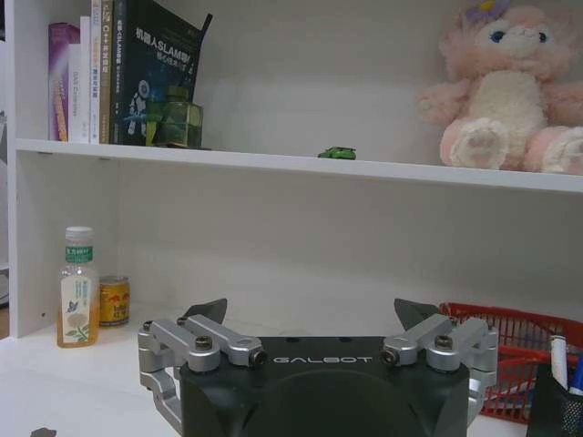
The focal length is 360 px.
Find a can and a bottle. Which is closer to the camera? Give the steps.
Can: pixel (114, 287), depth ≈ 68.1 cm
Bottle: pixel (77, 325), depth ≈ 60.2 cm
Compare the depths: 60.2 < 68.1
Closer to the camera: bottle
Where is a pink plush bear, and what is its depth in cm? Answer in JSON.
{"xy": [505, 111], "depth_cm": 48.7}
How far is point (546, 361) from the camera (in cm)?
45.6
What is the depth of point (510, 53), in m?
0.495
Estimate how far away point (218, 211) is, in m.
0.764
